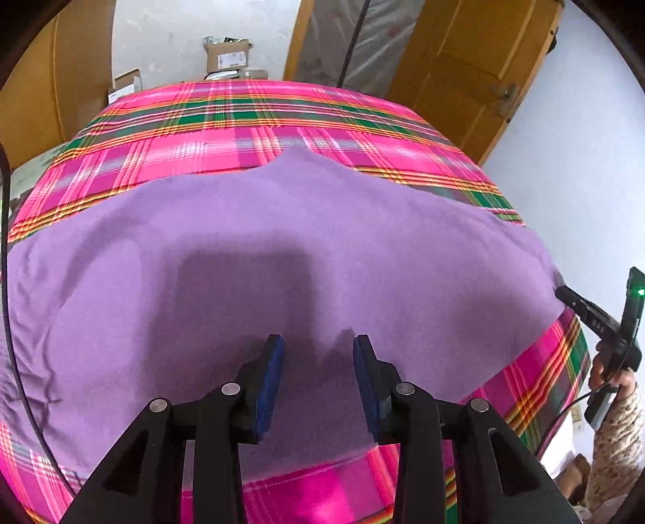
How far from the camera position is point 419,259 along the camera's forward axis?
0.18 m

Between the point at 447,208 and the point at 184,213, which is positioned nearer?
the point at 184,213

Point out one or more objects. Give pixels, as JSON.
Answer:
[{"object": "speckled sleeve", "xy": [617, 439]}]

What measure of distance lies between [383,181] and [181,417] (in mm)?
244

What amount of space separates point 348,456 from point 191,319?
110 millimetres

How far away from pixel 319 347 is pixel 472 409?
0.08m

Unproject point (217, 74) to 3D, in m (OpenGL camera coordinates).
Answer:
(-0.474, 0.920, -0.775)

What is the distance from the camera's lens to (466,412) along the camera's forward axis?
65mm

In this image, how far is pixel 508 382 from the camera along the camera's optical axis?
149 millimetres

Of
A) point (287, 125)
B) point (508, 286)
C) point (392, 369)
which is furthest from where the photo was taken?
point (287, 125)

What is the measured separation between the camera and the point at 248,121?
10.93 inches

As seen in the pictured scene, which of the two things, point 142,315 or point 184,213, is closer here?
point 142,315

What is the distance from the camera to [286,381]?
0.380 ft

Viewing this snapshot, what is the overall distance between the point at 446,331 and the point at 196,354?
6.12 inches

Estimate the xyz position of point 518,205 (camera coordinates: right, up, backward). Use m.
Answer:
(1.024, 0.370, -0.952)

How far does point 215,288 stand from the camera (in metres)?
0.13

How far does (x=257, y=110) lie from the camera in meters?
0.31

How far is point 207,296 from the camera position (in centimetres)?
12.9
